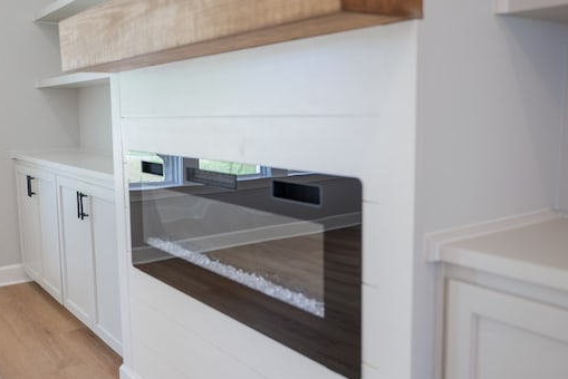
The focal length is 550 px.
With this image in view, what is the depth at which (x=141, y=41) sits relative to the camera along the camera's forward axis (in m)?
1.36

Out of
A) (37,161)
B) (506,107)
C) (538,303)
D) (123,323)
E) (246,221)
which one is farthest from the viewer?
(37,161)

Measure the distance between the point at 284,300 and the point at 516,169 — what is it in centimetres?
62

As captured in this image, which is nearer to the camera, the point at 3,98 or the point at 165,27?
the point at 165,27

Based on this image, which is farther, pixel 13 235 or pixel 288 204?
pixel 13 235

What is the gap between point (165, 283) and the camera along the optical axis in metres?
1.86

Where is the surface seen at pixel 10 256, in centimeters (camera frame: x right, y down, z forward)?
(-191, 47, 381)

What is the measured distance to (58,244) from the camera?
10.1 ft

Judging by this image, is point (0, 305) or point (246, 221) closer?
point (246, 221)

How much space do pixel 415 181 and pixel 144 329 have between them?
1424 mm

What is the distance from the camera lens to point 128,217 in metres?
2.07

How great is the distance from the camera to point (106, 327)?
2.57 metres

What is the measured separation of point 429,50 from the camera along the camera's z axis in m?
1.00

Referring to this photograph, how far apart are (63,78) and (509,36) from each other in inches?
109

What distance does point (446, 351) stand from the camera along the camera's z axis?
1.10 metres

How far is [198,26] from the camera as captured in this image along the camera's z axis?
1.13 metres

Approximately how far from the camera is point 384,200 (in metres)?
1.05

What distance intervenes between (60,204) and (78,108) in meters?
1.23

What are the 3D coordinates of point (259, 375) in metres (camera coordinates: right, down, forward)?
(-0.06, 0.49, 1.45)

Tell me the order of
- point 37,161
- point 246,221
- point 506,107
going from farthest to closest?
point 37,161 → point 246,221 → point 506,107

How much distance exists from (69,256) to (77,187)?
17.7 inches

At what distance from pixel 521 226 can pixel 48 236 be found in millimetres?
2804

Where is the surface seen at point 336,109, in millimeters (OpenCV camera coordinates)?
(108, -165, 1136)
